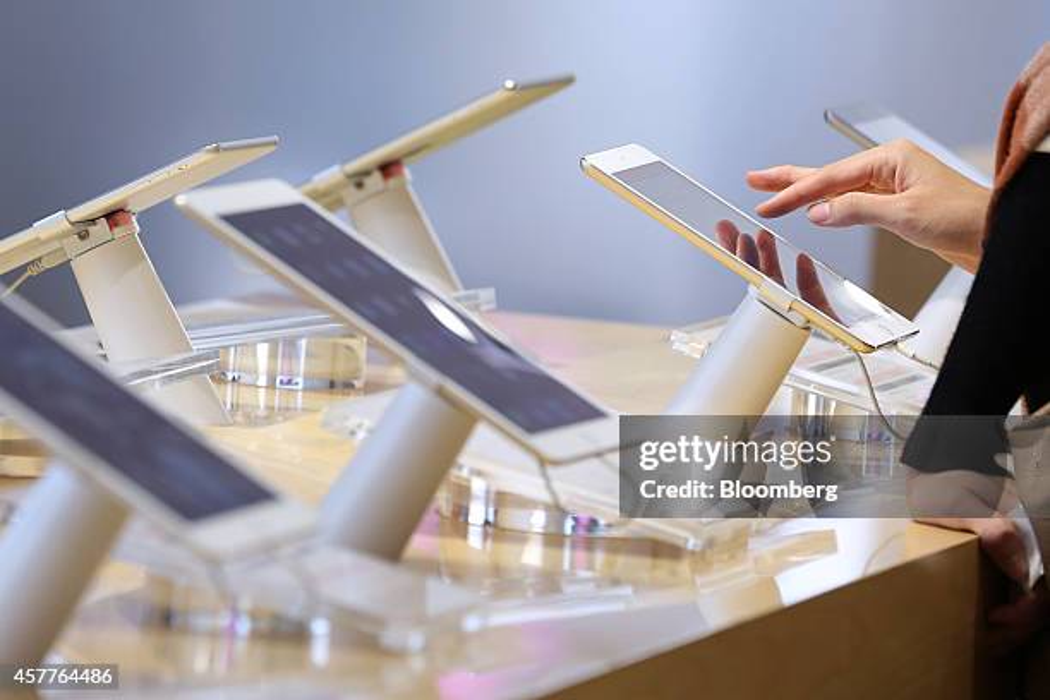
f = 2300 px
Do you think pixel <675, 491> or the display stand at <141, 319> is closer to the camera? The nearer one is pixel <675, 491>.
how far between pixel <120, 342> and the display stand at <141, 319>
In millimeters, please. Just about 20 millimeters.
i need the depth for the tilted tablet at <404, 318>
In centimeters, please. Somewhere near 111.6 centimeters.
